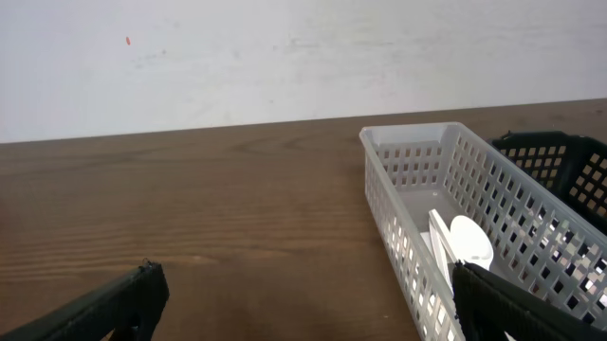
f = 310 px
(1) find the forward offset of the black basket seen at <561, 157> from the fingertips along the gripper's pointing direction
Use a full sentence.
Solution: Depth-wise, along the approach, the black basket seen at <561, 157> lies in front of the fingers by 25.4cm.
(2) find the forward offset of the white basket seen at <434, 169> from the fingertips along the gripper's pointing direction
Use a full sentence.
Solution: Depth-wise, along the approach, the white basket seen at <434, 169> lies in front of the fingers by 28.7cm.
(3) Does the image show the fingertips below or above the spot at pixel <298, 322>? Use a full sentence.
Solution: The fingertips appear above the spot at pixel <298, 322> in the image.
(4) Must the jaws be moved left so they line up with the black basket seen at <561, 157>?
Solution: no
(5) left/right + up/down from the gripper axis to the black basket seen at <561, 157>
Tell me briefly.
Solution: Shift 29.7cm right and 6.9cm down.
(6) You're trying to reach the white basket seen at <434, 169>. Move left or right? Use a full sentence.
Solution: With the gripper as reference, the white basket seen at <434, 169> sits to the right.
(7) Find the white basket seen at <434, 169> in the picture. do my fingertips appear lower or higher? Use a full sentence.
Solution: In the picture, the fingertips appear lower than the white basket seen at <434, 169>.
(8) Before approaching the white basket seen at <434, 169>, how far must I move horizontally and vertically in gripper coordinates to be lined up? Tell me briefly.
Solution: Move the gripper 16.6cm right and 10.0cm down.
